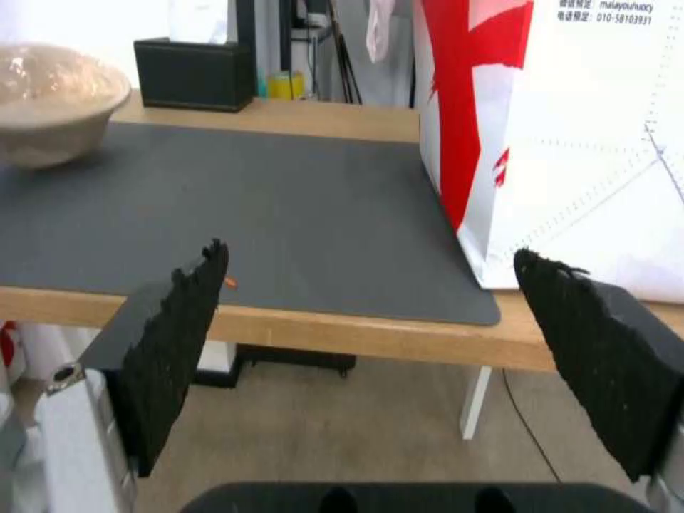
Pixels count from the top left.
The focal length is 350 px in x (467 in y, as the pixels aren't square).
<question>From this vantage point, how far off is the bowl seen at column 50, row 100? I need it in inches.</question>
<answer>18.7</answer>
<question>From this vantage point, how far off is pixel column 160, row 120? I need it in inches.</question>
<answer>25.5</answer>
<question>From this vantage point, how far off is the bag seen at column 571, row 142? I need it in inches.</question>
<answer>10.3</answer>
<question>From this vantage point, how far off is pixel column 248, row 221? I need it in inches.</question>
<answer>15.3</answer>
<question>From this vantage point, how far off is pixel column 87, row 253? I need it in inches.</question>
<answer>12.8</answer>
